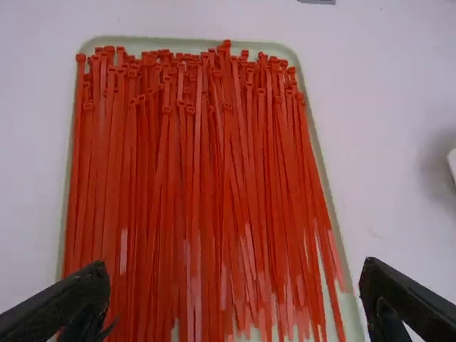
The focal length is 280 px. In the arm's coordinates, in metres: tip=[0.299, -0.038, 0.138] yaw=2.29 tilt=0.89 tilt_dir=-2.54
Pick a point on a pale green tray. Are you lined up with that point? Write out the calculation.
Pale green tray: pixel (142, 41)
Going straight down, the gripper lands at: (208, 290)
Gap right in the image ≈ -0.088 m
Gap up in the image ≈ 0.274 m
Image right, in the arm's axes = (cos(yaw), sin(yaw)) = (cos(2.29), sin(2.29)) = (-0.659, 0.752)
Image up, in the arm's axes = (-sin(yaw), cos(yaw)) = (-0.752, -0.659)
Move = gap right × image right + gap up × image up = -0.088 × (-0.659, 0.752) + 0.274 × (-0.752, -0.659) = (-0.148, -0.247) m
New position = tip + move = (0.299, -0.038) + (-0.148, -0.247) = (0.151, -0.285) m
Distance to move = √((-0.148)² + (-0.247)²) = 0.288 m
Lined up (within 0.02 m)? 0.288 ≥ 0.02, so no
